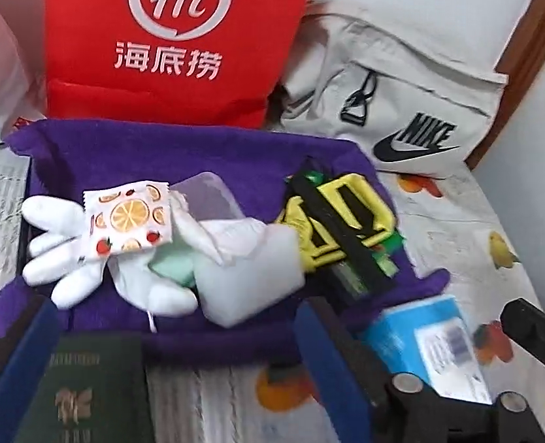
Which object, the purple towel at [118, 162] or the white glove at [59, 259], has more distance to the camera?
It's the purple towel.
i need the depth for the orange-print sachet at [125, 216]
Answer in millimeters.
That's 250 mm.
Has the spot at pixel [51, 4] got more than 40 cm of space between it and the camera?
no
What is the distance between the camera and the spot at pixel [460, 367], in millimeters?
Estimated at 280 mm.
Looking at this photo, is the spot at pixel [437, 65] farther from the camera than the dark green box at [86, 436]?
yes
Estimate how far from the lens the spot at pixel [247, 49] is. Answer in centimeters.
About 34.3 cm from the camera.
